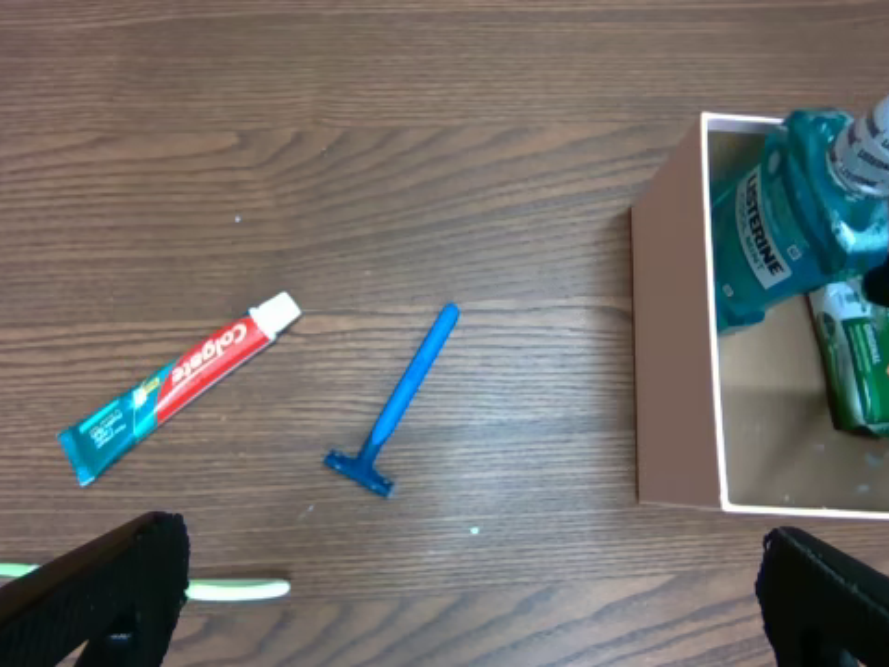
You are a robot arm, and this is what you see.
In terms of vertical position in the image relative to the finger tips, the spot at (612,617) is further down.
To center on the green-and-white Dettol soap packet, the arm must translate right.
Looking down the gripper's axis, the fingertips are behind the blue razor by 19 cm.
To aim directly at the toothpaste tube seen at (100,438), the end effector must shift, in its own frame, down.
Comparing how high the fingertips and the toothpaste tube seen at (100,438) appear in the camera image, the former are lower.
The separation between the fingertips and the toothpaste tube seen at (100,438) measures 30 cm.
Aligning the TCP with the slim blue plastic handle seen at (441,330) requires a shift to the left.
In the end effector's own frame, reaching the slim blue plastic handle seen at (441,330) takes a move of 2 cm to the left, 8 cm down and 24 cm forward.
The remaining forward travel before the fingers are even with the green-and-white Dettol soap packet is 24 cm.
